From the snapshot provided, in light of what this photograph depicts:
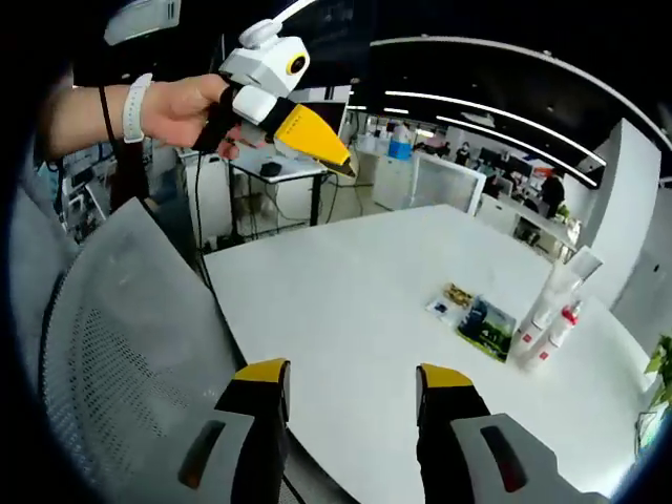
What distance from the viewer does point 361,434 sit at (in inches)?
7.74

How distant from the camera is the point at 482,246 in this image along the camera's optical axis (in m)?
0.711

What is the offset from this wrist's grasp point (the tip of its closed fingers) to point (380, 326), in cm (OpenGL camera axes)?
(3.8, -4.6, -21.8)

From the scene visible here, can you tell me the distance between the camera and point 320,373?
260mm

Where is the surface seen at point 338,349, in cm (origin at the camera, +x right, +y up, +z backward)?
(-1.6, -12.1, -29.7)

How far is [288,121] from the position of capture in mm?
125

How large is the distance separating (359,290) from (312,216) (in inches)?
25.66

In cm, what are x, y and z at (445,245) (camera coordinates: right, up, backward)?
(30.0, 5.6, -65.3)

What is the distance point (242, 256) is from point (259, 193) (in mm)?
1923

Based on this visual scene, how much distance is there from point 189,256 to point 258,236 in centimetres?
65.9

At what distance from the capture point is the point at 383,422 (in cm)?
21.1

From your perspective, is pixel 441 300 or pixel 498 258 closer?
pixel 441 300

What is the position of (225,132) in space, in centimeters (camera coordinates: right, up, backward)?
(-13.1, 13.6, -17.6)

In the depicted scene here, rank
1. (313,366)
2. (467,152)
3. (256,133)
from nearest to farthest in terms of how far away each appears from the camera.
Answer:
(256,133)
(313,366)
(467,152)

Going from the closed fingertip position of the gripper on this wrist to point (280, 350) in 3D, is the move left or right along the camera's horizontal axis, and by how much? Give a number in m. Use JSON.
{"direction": "left", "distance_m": 0.106}

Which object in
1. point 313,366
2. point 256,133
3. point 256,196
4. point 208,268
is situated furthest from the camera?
point 256,196

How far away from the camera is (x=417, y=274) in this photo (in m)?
0.486

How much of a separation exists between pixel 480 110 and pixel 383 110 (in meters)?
2.625

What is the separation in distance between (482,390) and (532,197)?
12.593 ft

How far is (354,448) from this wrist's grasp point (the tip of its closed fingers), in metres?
0.156

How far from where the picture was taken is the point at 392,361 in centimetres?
28.9

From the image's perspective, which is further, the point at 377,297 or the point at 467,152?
the point at 467,152

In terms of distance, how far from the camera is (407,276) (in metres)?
0.474

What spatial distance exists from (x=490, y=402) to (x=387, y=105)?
637.2 centimetres

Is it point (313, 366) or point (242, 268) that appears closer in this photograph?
point (313, 366)

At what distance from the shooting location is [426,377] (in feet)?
0.288

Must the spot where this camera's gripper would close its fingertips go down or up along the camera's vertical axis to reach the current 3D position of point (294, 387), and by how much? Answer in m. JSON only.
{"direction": "down", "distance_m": 0.097}
